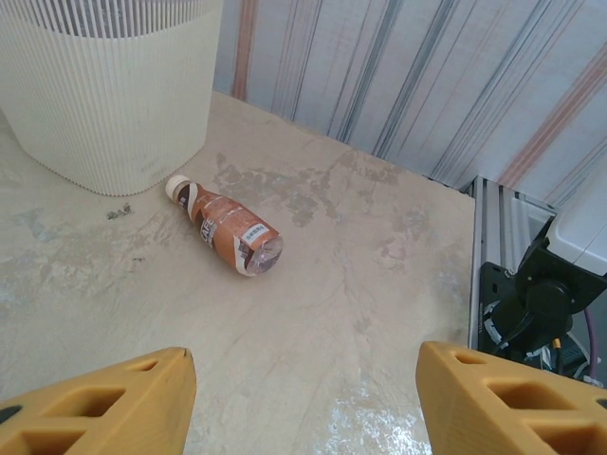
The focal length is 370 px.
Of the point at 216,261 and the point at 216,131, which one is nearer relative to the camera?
the point at 216,261

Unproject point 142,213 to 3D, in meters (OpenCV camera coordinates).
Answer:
(-0.189, -0.014, 0.443)

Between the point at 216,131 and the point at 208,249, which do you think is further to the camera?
the point at 216,131

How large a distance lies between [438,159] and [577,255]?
376 millimetres

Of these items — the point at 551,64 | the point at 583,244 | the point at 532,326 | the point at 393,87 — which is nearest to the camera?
the point at 583,244

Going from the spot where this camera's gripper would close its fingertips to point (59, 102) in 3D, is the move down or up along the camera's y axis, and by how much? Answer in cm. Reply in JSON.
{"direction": "up", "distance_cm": 14.8}

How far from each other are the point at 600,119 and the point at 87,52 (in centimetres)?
66.4

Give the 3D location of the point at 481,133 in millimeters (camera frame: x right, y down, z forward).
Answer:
(303, -153, 613)

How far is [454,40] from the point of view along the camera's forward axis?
541 mm

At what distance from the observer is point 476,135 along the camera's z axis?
2.028 ft

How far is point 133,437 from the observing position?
0.064 metres

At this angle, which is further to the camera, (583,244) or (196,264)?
(196,264)

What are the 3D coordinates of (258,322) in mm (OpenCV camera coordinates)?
(-43, 101, 383)

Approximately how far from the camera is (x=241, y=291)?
15.88 inches

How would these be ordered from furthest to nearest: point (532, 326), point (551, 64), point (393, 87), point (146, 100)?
point (393, 87) > point (551, 64) > point (532, 326) > point (146, 100)

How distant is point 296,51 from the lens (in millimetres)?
634

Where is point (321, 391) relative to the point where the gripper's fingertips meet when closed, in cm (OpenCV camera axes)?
(2.0, 12.4, 25.8)

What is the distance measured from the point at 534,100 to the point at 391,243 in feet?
1.045

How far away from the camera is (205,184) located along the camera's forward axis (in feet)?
1.633

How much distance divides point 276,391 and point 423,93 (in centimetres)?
50.8

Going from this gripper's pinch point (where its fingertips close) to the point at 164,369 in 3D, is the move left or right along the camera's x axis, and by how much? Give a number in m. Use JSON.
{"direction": "left", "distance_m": 0.029}

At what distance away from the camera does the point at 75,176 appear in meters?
0.434

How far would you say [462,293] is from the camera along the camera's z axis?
473 mm

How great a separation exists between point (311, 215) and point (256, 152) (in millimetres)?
144

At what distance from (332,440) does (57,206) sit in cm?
38.7

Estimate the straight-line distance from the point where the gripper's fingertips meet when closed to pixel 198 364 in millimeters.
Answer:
283

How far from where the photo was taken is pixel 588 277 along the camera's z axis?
323mm
